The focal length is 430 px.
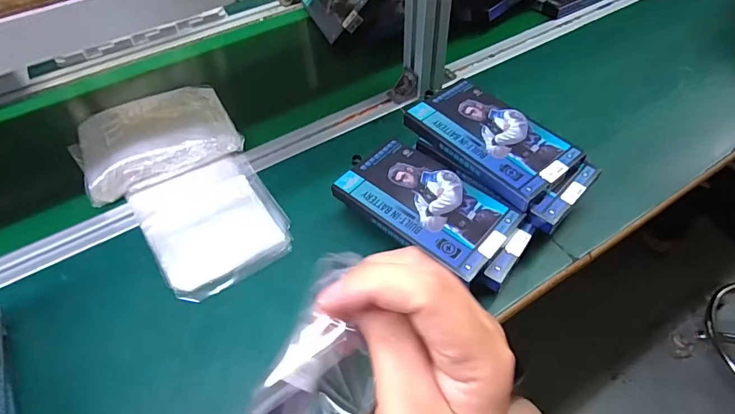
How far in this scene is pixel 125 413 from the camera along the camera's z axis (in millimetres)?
355

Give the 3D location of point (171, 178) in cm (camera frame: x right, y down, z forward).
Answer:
(-23.2, -3.3, 51.2)

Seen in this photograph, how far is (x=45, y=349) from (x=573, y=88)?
704 mm

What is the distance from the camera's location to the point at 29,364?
38.1 cm

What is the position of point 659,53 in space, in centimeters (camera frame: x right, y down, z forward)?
(44.6, -23.5, 66.4)

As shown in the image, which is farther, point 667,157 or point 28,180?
point 28,180

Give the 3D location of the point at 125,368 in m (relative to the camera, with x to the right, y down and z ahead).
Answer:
(-0.210, 0.140, 0.377)

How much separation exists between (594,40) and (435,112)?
397mm

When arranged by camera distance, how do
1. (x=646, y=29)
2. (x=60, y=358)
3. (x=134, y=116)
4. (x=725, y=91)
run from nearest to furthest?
(x=60, y=358)
(x=134, y=116)
(x=725, y=91)
(x=646, y=29)

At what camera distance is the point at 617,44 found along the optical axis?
0.679 m

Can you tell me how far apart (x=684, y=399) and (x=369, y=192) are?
3.421 feet

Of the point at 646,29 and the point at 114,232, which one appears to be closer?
the point at 114,232

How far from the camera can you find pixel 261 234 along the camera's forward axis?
45.7 centimetres

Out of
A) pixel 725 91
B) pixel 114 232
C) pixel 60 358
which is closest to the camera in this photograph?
pixel 60 358

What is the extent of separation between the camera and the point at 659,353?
1057mm

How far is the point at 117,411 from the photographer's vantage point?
0.356m

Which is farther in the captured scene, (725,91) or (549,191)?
(725,91)

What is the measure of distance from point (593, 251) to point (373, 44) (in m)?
0.441

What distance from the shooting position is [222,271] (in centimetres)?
43.5

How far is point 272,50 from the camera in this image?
88.2 centimetres

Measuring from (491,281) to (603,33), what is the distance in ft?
1.747

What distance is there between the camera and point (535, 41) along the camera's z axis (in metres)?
0.684

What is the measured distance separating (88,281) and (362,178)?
29.7cm
